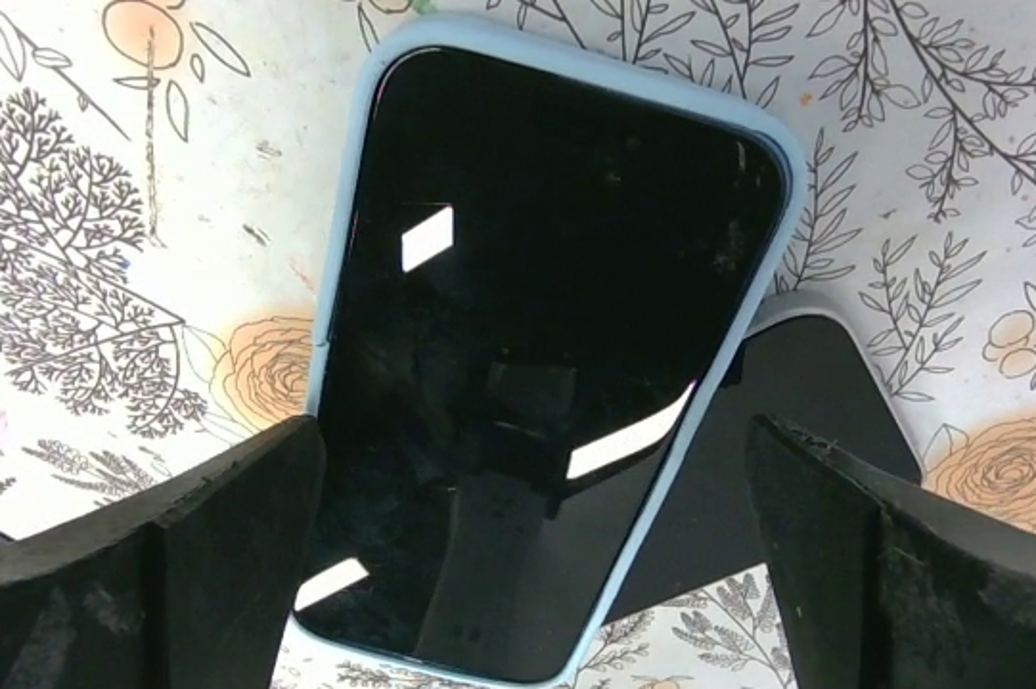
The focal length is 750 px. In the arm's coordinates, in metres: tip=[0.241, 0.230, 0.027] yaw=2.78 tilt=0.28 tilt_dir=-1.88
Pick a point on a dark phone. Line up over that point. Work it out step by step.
Dark phone: at (560, 236)
Where the gripper would land: (527, 426)
Gap right in the image ≈ 0.006 m
Gap up in the image ≈ 0.042 m
Image right, in the arm's axes = (cos(yaw), sin(yaw)) = (cos(2.78), sin(2.78)) = (-0.935, 0.354)
Image up, in the arm's axes = (-sin(yaw), cos(yaw)) = (-0.354, -0.935)
Move = gap right × image right + gap up × image up = 0.006 × (-0.935, 0.354) + 0.042 × (-0.354, -0.935) = (-0.020, -0.037) m
Goal = tip + move = (0.241, 0.230) + (-0.020, -0.037) = (0.221, 0.193) m
Distance to move = √((-0.020)² + (-0.037)²) = 0.042 m
Lined up already (within 0.02 m)? 0.042 ≥ 0.02, so no
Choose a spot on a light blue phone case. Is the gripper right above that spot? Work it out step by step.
Light blue phone case: at (466, 33)
Where the gripper would land: (527, 426)
Gap right in the image ≈ -0.009 m
Gap up in the image ≈ 0.075 m
Image right, in the arm's axes = (cos(yaw), sin(yaw)) = (cos(2.78), sin(2.78)) = (-0.935, 0.354)
Image up, in the arm's axes = (-sin(yaw), cos(yaw)) = (-0.354, -0.935)
Move = gap right × image right + gap up × image up = -0.009 × (-0.935, 0.354) + 0.075 × (-0.354, -0.935) = (-0.018, -0.073) m
Goal = tip + move = (0.241, 0.230) + (-0.018, -0.073) = (0.223, 0.157) m
Distance to move = √((-0.018)² + (-0.073)²) = 0.075 m
Lined up (within 0.02 m)? 0.075 ≥ 0.02, so no
